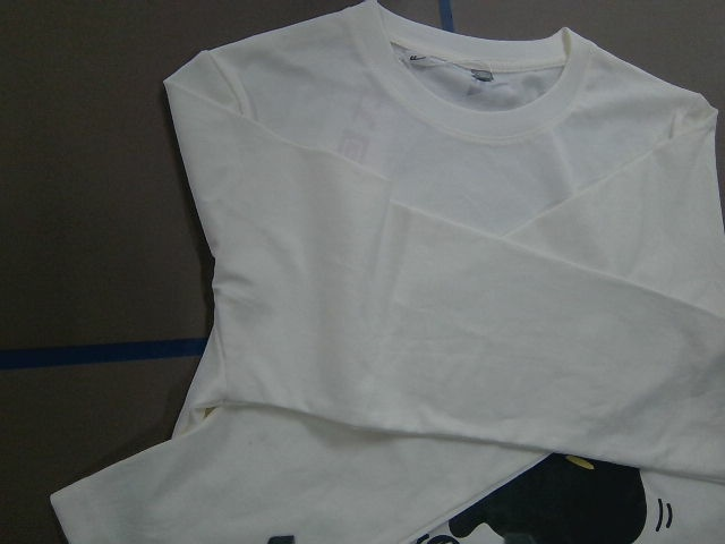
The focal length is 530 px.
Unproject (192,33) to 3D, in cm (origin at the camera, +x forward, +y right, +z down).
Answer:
(33.9, -11.0, -15.5)

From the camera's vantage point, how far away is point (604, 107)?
43.4 centimetres

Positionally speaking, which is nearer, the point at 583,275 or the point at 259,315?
the point at 259,315

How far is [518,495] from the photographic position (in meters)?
0.337

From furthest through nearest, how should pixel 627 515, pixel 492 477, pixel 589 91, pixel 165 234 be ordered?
pixel 589 91 → pixel 627 515 → pixel 492 477 → pixel 165 234

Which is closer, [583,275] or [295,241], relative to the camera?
[295,241]

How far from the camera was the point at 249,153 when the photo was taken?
13.10 inches

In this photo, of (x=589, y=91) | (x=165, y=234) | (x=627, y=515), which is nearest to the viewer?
(x=165, y=234)

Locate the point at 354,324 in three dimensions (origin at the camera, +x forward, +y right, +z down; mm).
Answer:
(329, -6, 31)

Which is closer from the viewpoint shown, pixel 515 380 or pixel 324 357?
pixel 324 357

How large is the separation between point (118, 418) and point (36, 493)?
5.1 cm

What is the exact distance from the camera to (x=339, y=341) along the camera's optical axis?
32.4 cm

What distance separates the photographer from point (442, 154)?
1.234ft

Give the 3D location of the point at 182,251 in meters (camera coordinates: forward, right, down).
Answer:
(0.311, -0.106, -0.014)

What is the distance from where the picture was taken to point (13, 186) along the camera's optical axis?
11.42 inches

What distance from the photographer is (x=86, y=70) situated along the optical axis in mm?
314

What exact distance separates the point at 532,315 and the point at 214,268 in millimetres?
216

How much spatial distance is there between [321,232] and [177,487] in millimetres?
167

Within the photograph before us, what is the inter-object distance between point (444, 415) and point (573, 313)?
0.407 ft

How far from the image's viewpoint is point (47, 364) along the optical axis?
0.279 m

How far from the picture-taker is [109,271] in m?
0.296

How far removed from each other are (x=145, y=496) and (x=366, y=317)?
15.7 centimetres

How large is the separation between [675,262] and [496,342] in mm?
178
